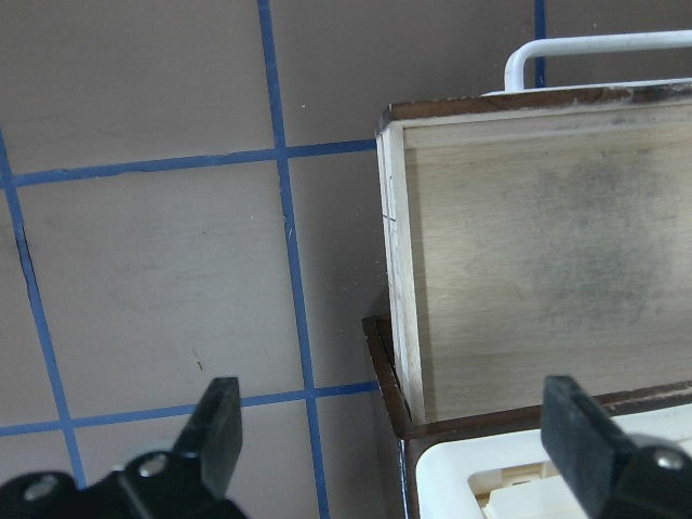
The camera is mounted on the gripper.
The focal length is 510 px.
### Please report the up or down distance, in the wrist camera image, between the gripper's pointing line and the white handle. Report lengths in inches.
You need 5.6 inches up.

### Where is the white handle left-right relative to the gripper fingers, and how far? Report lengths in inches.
About 7.3 inches to the right, I think.

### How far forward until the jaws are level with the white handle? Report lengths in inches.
7.7 inches forward.

